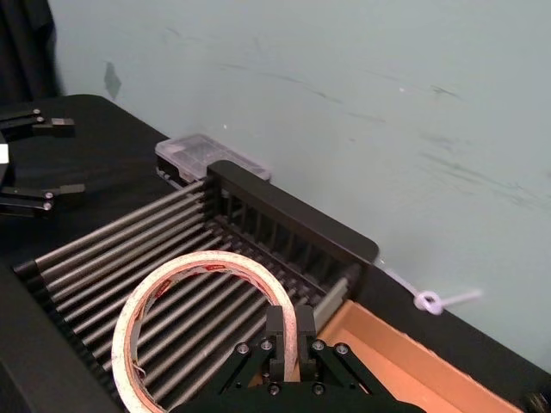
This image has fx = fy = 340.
Who's closer to the camera, the white tape seen at <197, 261> or the spot at pixel <432, 194>? Reply in plain English.
The white tape seen at <197, 261> is closer to the camera.
Is the camera closer to the spot at pixel <219, 183> than to the spot at pixel <185, 44>?
yes
how much further back is the spot at pixel <40, 252> compared to the spot at pixel <531, 227>
Reply in plain English.
Around 9 centimeters, I think.
What's the depth of the spot at pixel <259, 114> in this frame? Reply in plain English.
Estimated at 46 centimeters.
Find the real distance, not the image one, between the white tape seen at <197, 261> and the spot at pixel <531, 227>. Reply in plain English.
Roughly 28 centimeters in a straight line.
Let me check the distance from the spot at pixel <185, 44> to the spot at pixel <259, 114>. Reply in plain English.
approx 17 centimeters
Distance of the spot at pixel <69, 354> from the lens? Reply in plain English.
Its depth is about 21 centimeters.
